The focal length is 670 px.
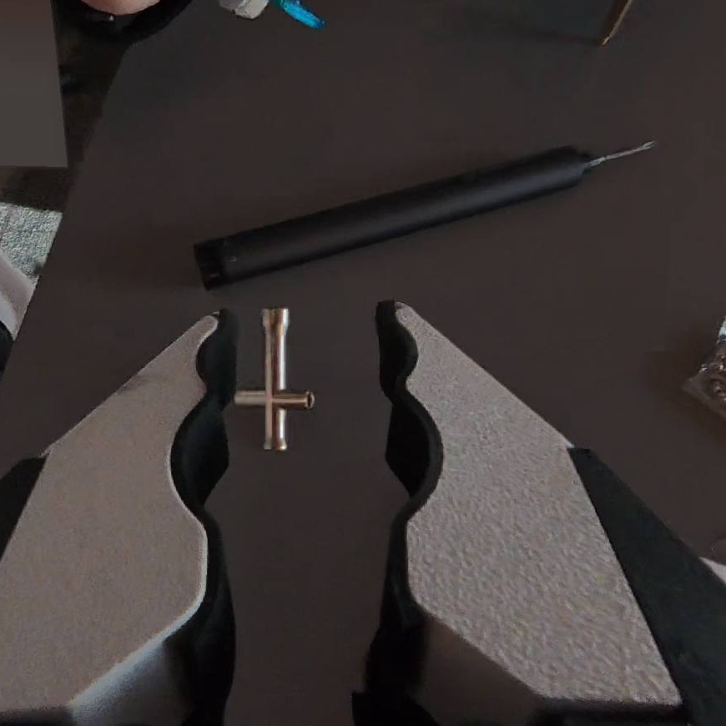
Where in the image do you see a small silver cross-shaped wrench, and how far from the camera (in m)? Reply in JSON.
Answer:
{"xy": [274, 394], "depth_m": 0.205}

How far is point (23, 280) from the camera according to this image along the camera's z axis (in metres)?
0.280

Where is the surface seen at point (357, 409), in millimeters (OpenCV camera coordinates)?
(-3, 16, 230)

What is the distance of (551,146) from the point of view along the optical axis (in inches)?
11.41

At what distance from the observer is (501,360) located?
0.804 ft

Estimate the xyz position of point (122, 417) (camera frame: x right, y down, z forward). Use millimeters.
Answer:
(-37, 8, 99)

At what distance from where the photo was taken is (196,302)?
239 millimetres

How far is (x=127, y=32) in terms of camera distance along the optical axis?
0.257 m

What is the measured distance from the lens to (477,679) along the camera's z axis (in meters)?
0.067

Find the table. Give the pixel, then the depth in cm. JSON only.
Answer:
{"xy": [643, 112], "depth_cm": 30.4}

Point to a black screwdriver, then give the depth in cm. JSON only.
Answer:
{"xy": [391, 216], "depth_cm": 24.8}

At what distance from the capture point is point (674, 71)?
0.316 m

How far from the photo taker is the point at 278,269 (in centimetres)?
24.1
